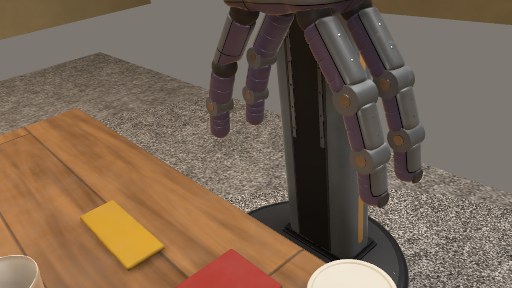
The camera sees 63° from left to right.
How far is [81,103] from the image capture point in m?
3.300

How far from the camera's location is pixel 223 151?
2.370m

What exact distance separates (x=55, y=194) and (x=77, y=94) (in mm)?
3008

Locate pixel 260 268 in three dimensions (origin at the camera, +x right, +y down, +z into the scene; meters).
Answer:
(0.006, 0.161, 0.542)

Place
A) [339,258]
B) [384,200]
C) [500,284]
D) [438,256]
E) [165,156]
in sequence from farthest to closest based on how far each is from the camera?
[165,156]
[438,256]
[500,284]
[339,258]
[384,200]

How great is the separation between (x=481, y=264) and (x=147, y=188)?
126.0 centimetres

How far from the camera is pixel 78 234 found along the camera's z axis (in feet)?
2.119

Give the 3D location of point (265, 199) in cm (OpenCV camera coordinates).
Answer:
(4.4, 25.5, 193.0)

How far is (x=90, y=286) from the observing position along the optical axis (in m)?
0.548

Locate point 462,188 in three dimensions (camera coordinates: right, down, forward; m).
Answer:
(0.905, 0.195, 1.840)

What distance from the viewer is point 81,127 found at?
1005 mm

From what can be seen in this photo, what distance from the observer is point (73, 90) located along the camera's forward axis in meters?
3.601

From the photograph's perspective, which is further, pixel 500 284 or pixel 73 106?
pixel 73 106

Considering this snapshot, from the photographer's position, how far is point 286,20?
0.353 metres

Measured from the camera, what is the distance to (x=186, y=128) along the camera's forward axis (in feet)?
8.818

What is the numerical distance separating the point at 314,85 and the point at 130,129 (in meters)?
2.028

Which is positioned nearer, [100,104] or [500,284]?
[500,284]

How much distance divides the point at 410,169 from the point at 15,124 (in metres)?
3.343

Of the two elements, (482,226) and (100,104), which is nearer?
(482,226)

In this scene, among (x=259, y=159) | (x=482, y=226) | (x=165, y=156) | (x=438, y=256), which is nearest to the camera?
(x=438, y=256)

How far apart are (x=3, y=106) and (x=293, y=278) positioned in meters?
3.636

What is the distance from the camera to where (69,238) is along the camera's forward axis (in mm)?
640

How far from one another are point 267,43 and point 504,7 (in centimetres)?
429.0
